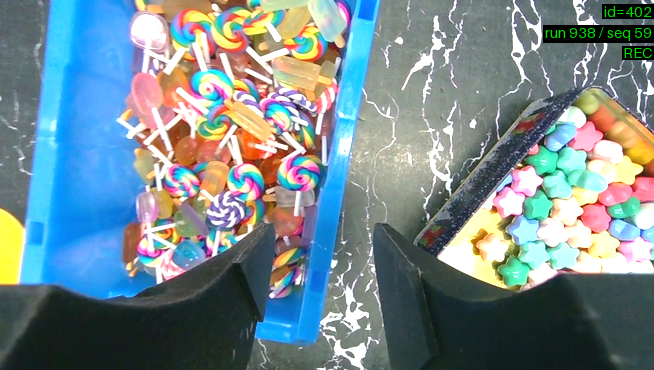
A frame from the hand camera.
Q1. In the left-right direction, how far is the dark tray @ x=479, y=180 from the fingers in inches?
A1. Should be 5 inches to the right.

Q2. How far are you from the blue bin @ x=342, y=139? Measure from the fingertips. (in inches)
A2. About 2 inches from the blue bin @ x=342, y=139.

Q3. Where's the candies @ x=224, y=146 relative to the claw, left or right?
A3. Left!

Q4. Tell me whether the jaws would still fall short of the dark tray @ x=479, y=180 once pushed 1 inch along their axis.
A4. yes

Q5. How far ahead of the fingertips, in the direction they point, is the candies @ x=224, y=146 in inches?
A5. The candies @ x=224, y=146: 3 inches.

